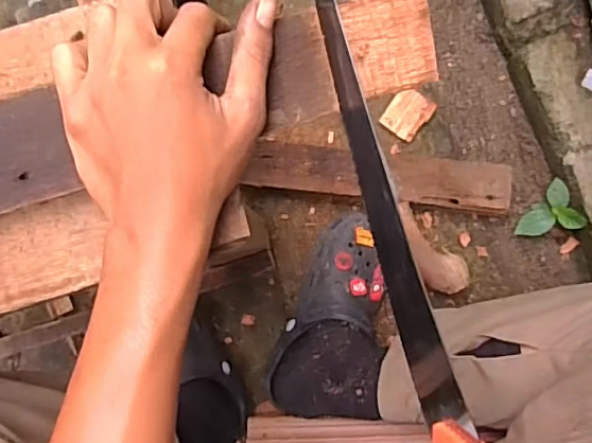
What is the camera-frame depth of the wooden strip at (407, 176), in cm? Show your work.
Opposite edges: (249, 164), (512, 191)
Physical size parallel to the image plane ≈ 33.3 cm
Size in pixels = √((512 - 249)² + (191 - 164)²) = 264 px
Focal length ≈ 600 px
Depth = focal length × physical size / size in pixels = 600 × 33.3 / 264 = 75.7 cm
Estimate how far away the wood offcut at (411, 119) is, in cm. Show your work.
Opposite edges: (422, 94), (392, 134)
Physical size parallel to the image plane ≈ 6.6 cm
Size in pixels = √((422 - 392)² + (134 - 94)²) = 50 px
Depth = focal length × physical size / size in pixels = 600 × 6.6 / 50 = 79.2 cm
